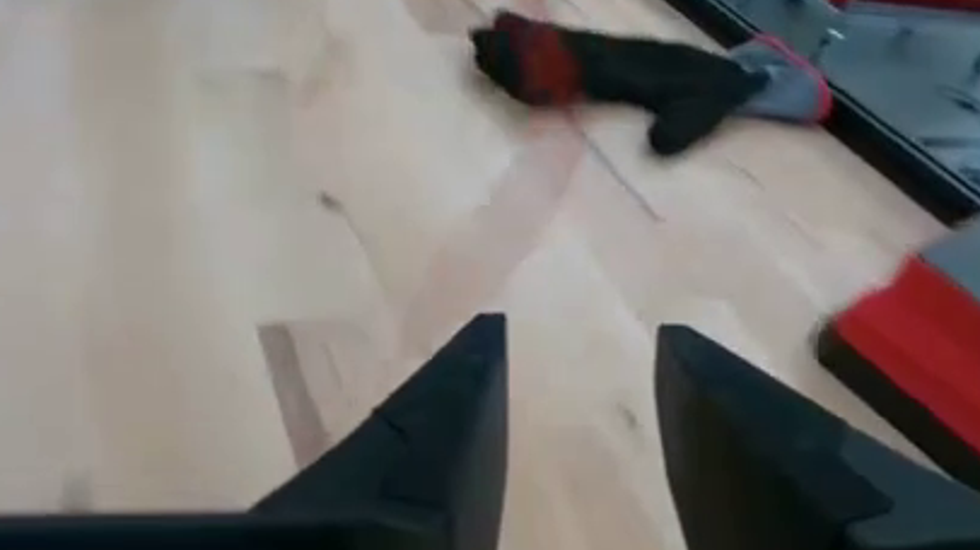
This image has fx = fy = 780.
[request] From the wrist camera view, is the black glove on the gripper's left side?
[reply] No.
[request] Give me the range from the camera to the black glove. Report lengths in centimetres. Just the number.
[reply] 43.3
